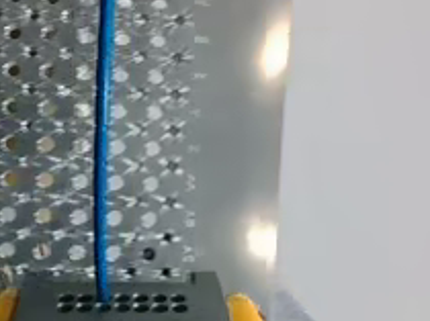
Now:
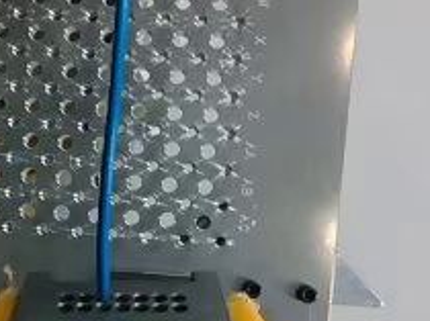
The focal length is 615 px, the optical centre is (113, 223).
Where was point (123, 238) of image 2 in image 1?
[70, 273]
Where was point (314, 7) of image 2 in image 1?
[247, 43]
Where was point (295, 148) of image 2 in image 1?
[235, 179]
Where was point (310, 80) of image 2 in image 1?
[246, 114]
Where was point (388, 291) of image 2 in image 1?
[324, 312]
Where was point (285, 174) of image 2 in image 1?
[226, 205]
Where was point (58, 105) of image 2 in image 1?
out of view
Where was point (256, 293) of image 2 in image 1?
out of view
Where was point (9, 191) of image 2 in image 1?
out of view
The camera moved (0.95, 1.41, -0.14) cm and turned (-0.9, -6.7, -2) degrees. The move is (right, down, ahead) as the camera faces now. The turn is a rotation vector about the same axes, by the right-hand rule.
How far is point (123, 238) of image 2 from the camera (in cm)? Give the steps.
In image 1: (70, 273)
Lens distortion: small
Corrected for the turn = (70, 273) rotated by (0.9, 6.7, 2) degrees = (140, 263)
Disparity in y = 263 − 238 = 25 px
Pixels from centre = 263 − 223 = 40 px
Depth = (focal length × move down − pixels from centre × move ahead) / disparity = (615 × 1.41 − 40 × (-0.14)) / 25 = (867.15 − (-5.6)) / 25 = 872.75 / 25 = 34.9 cm
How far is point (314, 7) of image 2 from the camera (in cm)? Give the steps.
In image 1: (247, 43)
Lens distortion: small
Corrected for the turn = (247, 43) rotated by (0.9, 6.7, 2) degrees = (332, 32)
Disparity in y = 32 − 7 = 25 px
Pixels from centre = 32 − 223 = -191 px
Depth = (focal length × move down − pixels from centre × move ahead) / disparity = (615 × 1.41 − (-191) × (-0.14)) / 25 = (867.15 − 26.74) / 25 = 840.41 / 25 = 33.6 cm
